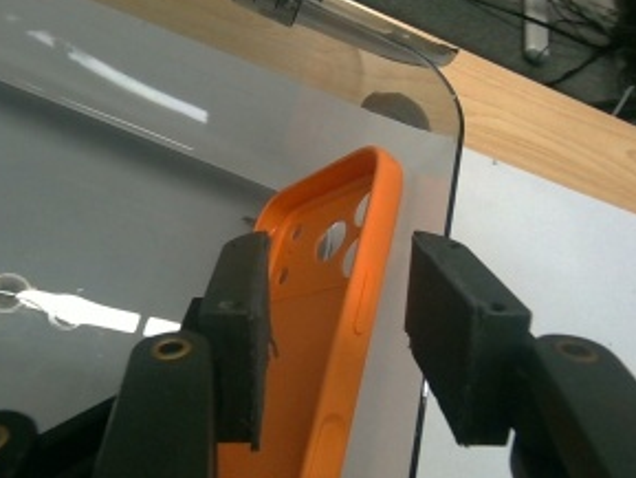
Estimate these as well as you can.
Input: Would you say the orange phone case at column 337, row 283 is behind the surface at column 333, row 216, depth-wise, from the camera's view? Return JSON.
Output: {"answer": false}
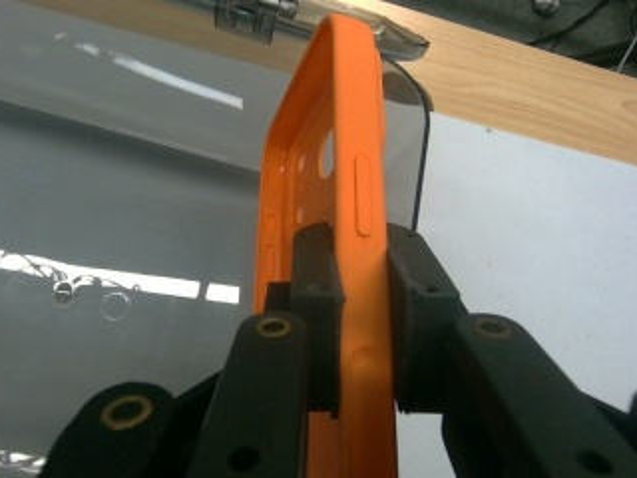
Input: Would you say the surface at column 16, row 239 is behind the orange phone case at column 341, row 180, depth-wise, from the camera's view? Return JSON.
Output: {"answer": true}
